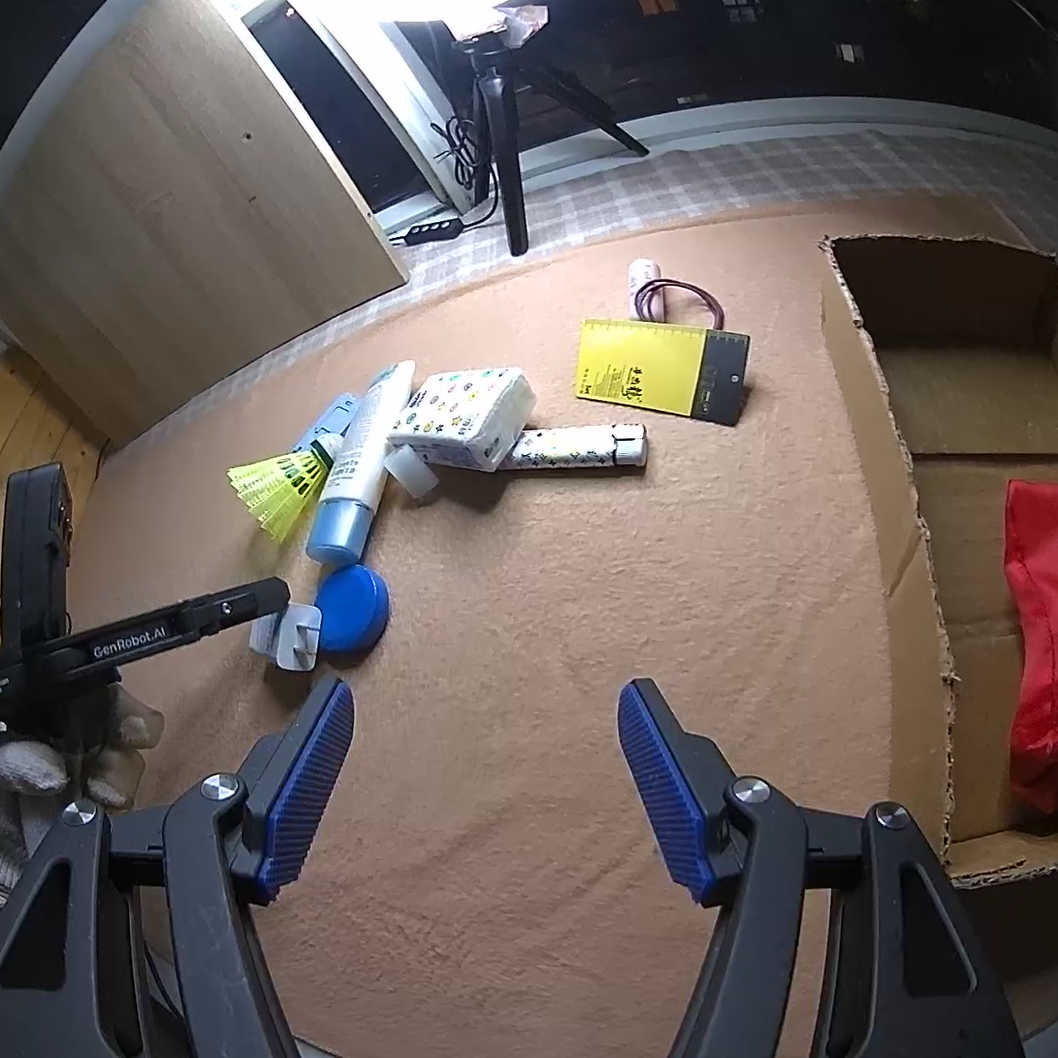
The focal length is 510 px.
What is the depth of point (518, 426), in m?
0.263
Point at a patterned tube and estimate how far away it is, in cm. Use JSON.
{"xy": [577, 447], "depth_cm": 24.7}
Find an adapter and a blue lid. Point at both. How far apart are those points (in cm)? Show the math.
Adapter: at (294, 639), depth ≈ 25.6 cm
Blue lid: at (354, 605), depth ≈ 26.8 cm
Difference in the image plane ≈ 3.5 cm
Depth difference = 26.8 − 25.6 = 1.2 cm
Distance = √(difference in the image plane² + depth difference²) = √(3.5² + 1.2²) = 3.7 cm
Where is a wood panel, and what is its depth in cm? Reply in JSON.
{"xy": [165, 202], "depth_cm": 34.0}
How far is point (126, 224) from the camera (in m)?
0.353
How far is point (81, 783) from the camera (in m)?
0.174
